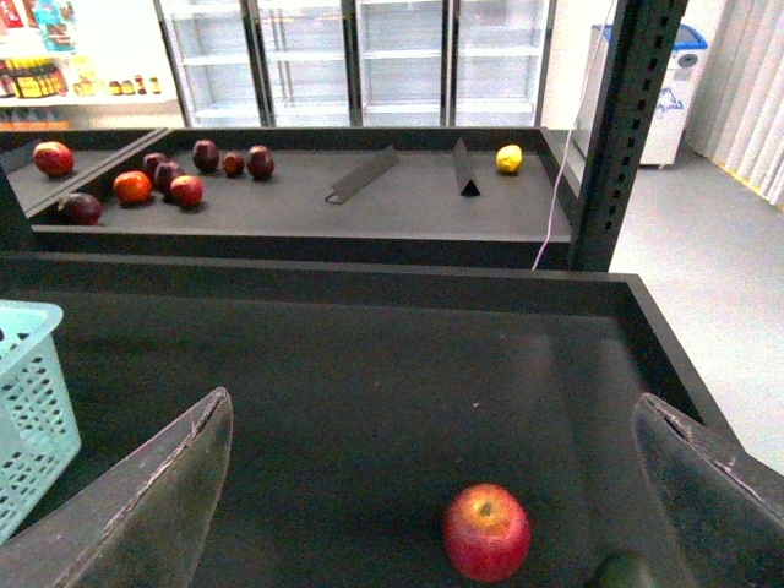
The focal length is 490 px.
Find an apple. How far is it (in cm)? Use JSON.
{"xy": [485, 523], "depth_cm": 42.9}
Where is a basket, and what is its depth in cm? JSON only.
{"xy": [39, 434], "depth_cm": 50.0}
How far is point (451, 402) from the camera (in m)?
0.644
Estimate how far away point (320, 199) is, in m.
1.223
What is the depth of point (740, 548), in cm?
7.4
